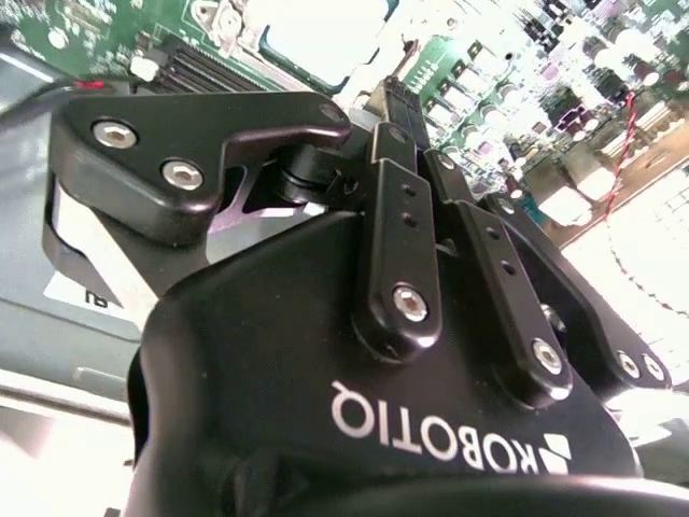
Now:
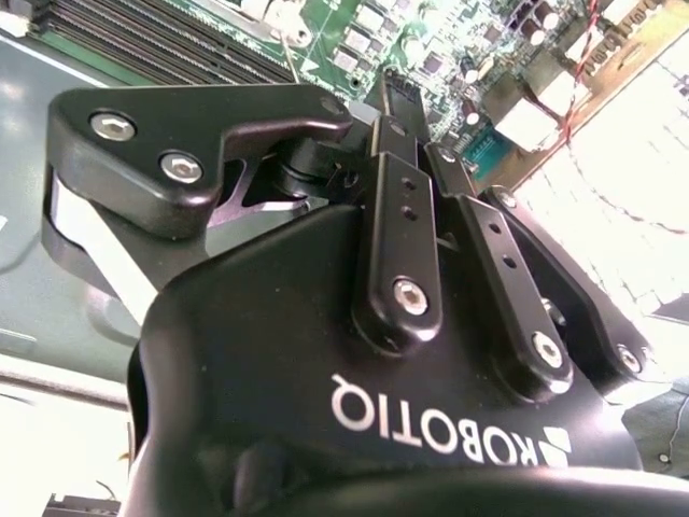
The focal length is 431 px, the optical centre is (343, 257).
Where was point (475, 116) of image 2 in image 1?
[518, 192]
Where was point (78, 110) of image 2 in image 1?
on the gripper
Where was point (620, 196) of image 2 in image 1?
[648, 280]
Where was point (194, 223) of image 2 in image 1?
on the gripper
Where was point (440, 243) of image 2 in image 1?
on the gripper
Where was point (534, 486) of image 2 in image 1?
on the gripper
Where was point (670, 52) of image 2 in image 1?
out of view
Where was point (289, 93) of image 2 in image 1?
on the gripper
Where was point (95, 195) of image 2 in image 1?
moved
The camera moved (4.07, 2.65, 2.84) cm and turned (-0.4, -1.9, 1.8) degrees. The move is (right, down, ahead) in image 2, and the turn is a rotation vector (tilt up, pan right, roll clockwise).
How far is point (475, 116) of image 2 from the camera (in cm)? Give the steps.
In image 1: (518, 192)
Lens distortion: small
With the camera's turn undone = (518, 192) rotated by (0.4, 1.9, -1.8) degrees = (533, 182)
Disparity in y = 182 - 116 = 66 px
Pixels from centre = 182 - 257 = -75 px
Depth = (focal length × move down - pixels from centre × move ahead) / disparity = (431 × 2.65 - (-75) × 2.84) / 66 = (1142.15 - (-213)) / 66 = 1355.15 / 66 = 20.5 cm
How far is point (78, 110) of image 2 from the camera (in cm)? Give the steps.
In image 1: it moves with the camera, so can't triangulate
Depth ≈ 7.0 cm
